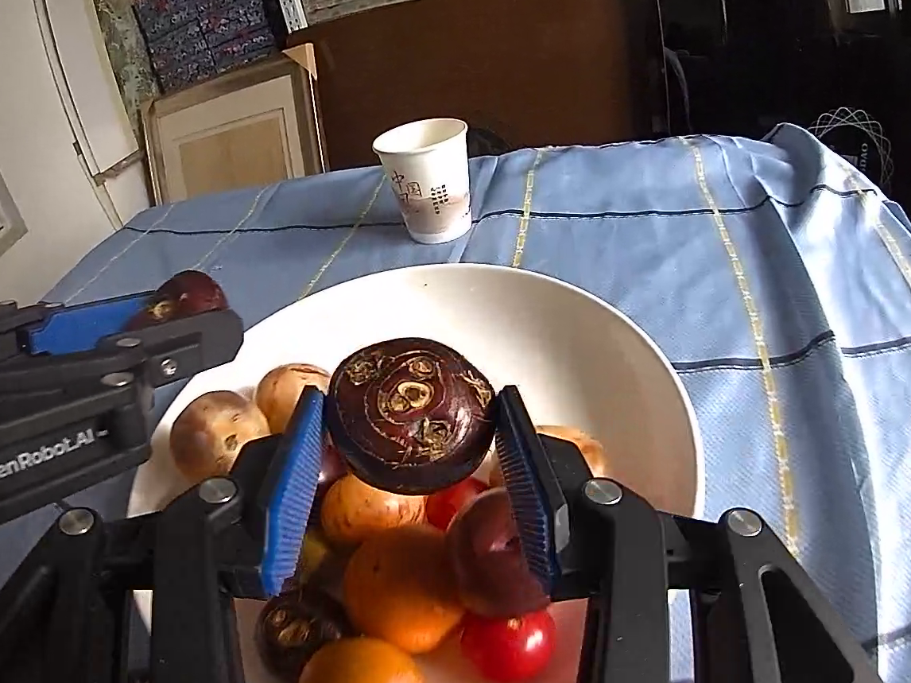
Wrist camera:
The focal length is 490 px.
<question>If the gripper ignored the item closer to the image's bottom edge, which of the dark brown fruit near <407, 423> or the red tomato near <509, 650> would it pick?</question>
<answer>The dark brown fruit</answer>
<question>If both were the same real size, which would look smaller in the photo: the paper cup near <424, 154> or the red tomato near <509, 650>?</question>
<answer>The paper cup</answer>
